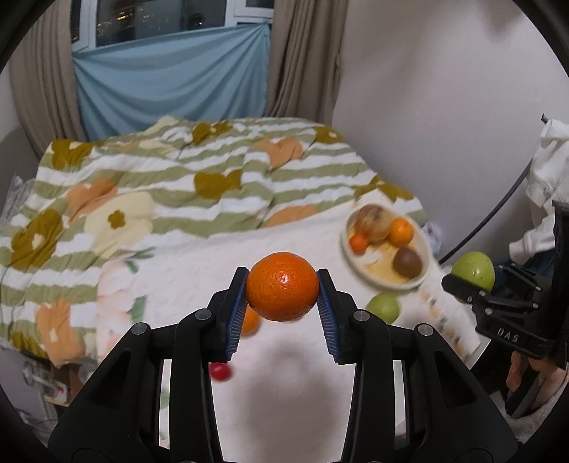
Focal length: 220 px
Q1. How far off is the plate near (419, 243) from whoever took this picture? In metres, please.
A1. approximately 0.399 metres

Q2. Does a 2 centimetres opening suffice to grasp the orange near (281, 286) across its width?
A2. no

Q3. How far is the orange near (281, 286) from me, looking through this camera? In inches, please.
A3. approximately 3.7 inches

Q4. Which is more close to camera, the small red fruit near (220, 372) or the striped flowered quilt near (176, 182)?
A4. the small red fruit

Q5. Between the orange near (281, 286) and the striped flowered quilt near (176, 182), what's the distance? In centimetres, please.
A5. approximately 72.9 centimetres

